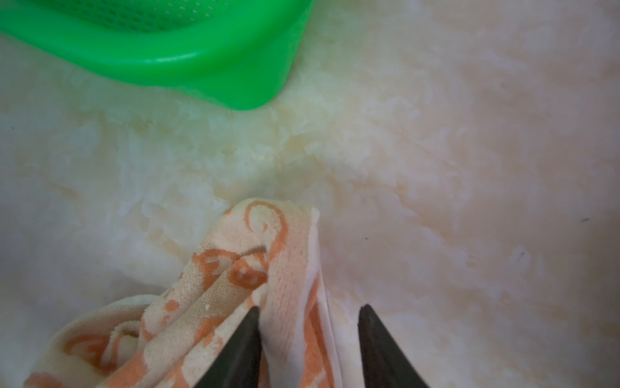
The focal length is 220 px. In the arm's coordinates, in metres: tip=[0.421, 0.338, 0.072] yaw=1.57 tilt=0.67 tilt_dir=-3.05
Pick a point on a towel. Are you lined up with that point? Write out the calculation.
Towel: at (234, 285)
Where the gripper would land if lowered straight down: (305, 317)
Gap right in the picture ≈ -0.039 m
Gap up in the picture ≈ 0.009 m
Picture right, in the arm's axes = (cos(yaw), sin(yaw)) = (cos(1.57), sin(1.57)) = (0.001, 1.000)
Picture up, in the arm's axes = (-sin(yaw), cos(yaw)) = (-1.000, 0.001)
Move = gap right * picture right + gap up * picture up = -0.039 * (0.001, 1.000) + 0.009 * (-1.000, 0.001) = (-0.009, -0.039) m
Goal = tip + move = (0.421, 0.338) + (-0.009, -0.039) = (0.412, 0.299) m
Length of the move = sqrt((-0.009)^2 + (-0.039)^2) = 0.040 m
Lined up (within 0.02 m)? 0.040 >= 0.02, so no
